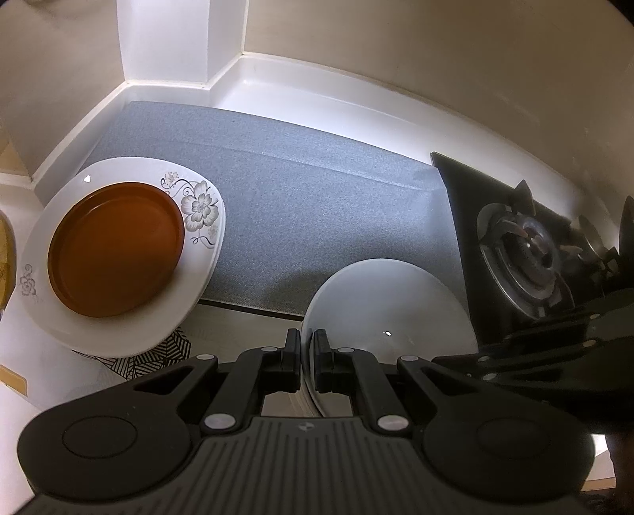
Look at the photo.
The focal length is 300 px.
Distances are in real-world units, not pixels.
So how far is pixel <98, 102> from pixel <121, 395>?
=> 456 mm
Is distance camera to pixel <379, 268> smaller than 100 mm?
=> No
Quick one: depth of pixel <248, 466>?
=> 47 mm
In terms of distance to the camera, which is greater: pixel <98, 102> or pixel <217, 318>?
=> Pixel <98, 102>
